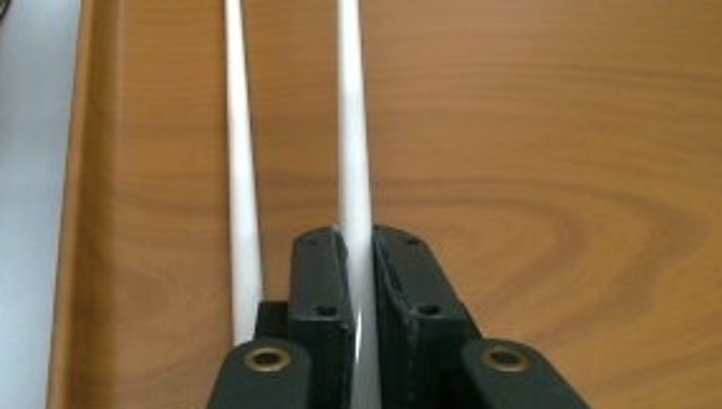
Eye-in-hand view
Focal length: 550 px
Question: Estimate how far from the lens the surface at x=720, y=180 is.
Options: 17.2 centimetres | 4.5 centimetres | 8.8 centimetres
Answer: 17.2 centimetres

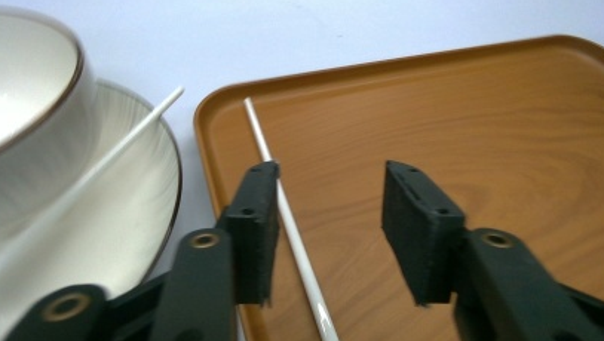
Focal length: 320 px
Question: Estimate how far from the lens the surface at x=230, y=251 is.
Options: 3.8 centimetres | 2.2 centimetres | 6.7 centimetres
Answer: 6.7 centimetres

